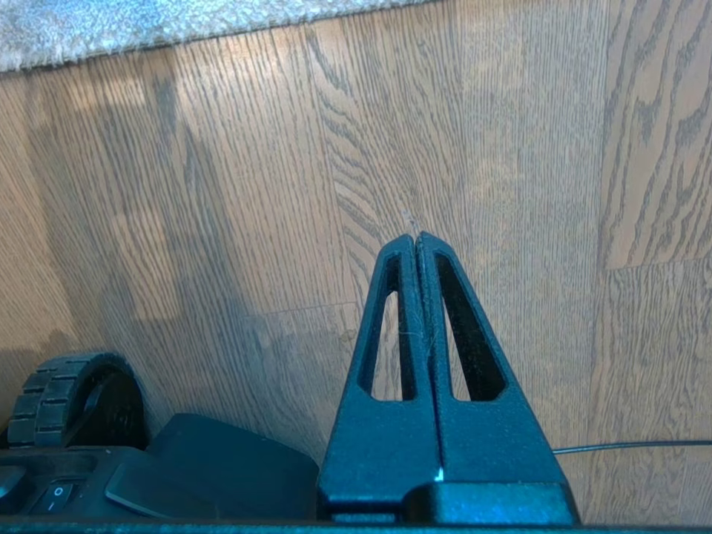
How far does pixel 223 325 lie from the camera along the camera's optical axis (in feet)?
1.732

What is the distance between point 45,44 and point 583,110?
1.506 feet

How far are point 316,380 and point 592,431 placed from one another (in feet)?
1.099

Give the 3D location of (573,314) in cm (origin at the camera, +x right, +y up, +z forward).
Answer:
(23.1, -5.0, 49.5)

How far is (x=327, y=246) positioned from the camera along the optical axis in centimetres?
48.3

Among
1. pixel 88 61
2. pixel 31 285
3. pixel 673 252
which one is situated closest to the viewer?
pixel 88 61

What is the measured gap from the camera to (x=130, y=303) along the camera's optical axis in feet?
1.718

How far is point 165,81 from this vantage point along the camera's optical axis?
0.427 m

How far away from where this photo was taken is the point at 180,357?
0.549 metres

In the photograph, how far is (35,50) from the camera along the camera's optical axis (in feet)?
1.334

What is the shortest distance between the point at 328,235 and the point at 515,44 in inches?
9.42

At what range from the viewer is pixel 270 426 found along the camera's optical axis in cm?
58.2

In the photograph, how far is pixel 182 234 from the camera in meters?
0.487

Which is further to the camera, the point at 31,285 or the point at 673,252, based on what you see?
the point at 31,285

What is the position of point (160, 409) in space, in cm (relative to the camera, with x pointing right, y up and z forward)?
(-23.3, -17.0, 57.9)

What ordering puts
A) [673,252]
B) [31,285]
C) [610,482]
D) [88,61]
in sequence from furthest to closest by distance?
[610,482], [31,285], [673,252], [88,61]

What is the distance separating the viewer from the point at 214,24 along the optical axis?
398mm

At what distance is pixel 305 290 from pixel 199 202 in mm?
137

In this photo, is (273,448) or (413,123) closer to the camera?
(413,123)

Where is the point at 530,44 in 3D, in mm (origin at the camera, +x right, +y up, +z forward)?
(147, 187, 395)

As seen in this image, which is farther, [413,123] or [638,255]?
[638,255]

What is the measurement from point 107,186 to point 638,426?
64.1 centimetres

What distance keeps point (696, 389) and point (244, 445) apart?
51.6 cm
